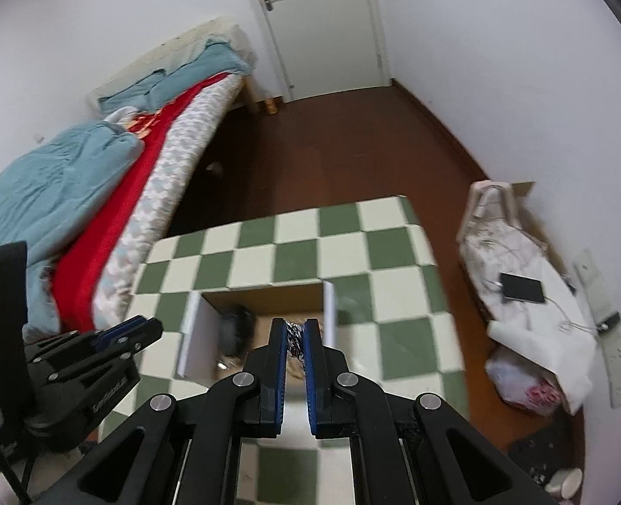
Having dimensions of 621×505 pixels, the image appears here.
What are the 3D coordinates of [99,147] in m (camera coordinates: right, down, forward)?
(-0.753, -0.389, 0.691)

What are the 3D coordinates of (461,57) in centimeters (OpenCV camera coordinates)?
(69.2, -87.1, 82.1)

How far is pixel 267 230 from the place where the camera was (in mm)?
492

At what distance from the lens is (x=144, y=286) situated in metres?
0.472

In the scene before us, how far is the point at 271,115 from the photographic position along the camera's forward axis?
6.389 ft

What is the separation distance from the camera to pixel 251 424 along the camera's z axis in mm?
62

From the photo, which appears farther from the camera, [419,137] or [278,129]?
[278,129]

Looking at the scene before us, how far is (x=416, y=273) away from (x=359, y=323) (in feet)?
0.377

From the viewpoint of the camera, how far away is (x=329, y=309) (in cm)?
29.1

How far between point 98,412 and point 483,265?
77.0 cm

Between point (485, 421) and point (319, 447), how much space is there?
609 millimetres

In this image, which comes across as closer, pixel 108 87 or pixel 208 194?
pixel 208 194

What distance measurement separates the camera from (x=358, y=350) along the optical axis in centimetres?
32.6

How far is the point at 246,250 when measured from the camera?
0.471 metres

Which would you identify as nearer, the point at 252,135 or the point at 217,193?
the point at 217,193

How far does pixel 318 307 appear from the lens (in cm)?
36.0

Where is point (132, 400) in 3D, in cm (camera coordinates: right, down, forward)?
(-29.1, 24.5, 32.2)

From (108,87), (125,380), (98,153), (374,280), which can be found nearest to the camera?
(125,380)

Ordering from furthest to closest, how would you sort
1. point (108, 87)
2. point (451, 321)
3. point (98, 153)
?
point (108, 87)
point (98, 153)
point (451, 321)

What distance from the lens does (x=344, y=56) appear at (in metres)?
1.744

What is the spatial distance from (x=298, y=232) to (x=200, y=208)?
1.064 meters

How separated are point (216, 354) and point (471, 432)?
36.7 centimetres

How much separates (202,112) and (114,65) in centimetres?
162.9
